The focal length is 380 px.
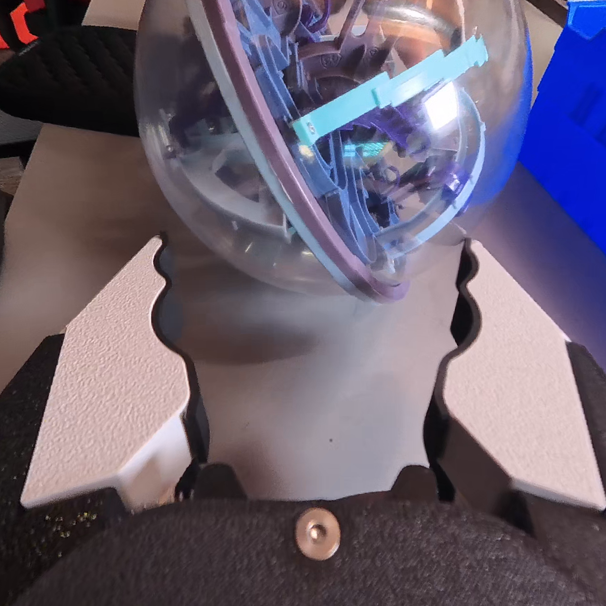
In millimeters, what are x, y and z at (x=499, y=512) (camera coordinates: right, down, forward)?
(33, 34, 66)

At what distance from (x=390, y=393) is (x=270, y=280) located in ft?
0.285

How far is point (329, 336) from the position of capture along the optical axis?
7.65 inches

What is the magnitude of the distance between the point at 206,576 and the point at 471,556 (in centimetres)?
3.3

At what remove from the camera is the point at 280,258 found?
0.384 ft

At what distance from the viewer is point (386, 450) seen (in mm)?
168

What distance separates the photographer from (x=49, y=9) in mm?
797

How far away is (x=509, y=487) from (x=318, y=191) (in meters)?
0.073

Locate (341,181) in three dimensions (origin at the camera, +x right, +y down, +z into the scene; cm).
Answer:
(1.1, -3.3, 9.8)

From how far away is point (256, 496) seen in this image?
0.157 meters

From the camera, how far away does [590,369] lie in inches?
3.03

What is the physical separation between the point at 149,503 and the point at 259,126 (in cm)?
7.8

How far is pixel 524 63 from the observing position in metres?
0.108

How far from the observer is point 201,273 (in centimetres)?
21.1

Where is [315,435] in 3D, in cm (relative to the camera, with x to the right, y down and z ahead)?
(0.6, 5.5, 17.0)

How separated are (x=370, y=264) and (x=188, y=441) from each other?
0.064 meters

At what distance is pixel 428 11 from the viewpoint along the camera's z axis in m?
0.095
